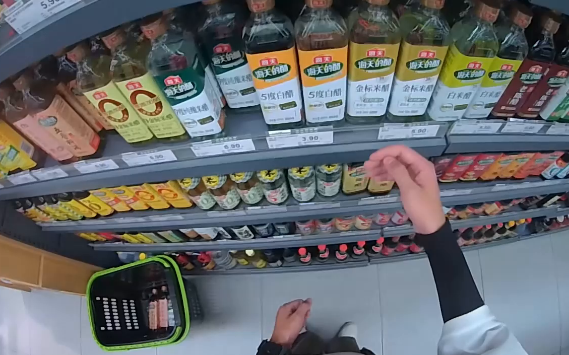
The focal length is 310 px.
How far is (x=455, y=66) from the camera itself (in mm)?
350

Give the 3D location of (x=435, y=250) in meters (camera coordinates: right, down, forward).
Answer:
(0.205, 0.097, 0.377)

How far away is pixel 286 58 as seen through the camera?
36.8cm

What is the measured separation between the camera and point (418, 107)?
0.442 meters

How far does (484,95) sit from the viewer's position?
400 mm

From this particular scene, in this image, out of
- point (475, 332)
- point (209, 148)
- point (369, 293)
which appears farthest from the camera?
point (369, 293)

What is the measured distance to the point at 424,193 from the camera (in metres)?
0.356

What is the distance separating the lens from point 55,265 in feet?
3.326

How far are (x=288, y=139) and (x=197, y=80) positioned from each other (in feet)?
0.532

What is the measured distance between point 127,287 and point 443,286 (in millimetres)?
1564

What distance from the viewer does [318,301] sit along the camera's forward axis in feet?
4.329

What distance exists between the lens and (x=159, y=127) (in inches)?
18.70

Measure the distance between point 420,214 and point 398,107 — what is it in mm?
180

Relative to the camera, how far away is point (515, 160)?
62.5 centimetres

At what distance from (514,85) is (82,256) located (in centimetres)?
162.2

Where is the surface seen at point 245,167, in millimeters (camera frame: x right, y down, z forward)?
(-79, -21, 627)

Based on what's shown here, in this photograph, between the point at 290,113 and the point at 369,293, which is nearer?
the point at 290,113

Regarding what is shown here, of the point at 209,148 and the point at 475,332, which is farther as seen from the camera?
the point at 209,148

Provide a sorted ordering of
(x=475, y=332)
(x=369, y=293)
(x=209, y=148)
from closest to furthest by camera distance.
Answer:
(x=475, y=332) < (x=209, y=148) < (x=369, y=293)

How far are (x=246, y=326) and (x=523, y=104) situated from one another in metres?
1.413

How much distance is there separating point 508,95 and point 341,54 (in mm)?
304

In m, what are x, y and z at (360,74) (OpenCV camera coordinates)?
(0.103, -0.140, 0.393)
